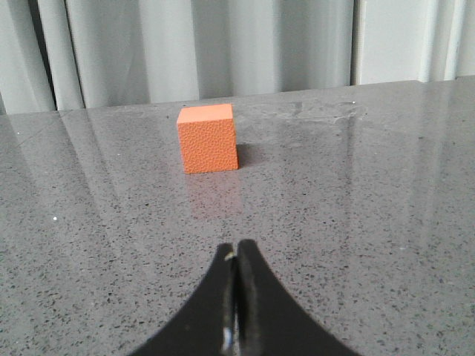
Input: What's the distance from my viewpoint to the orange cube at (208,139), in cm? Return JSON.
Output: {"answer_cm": 38.7}
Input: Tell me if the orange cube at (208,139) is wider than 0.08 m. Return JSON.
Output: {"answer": false}
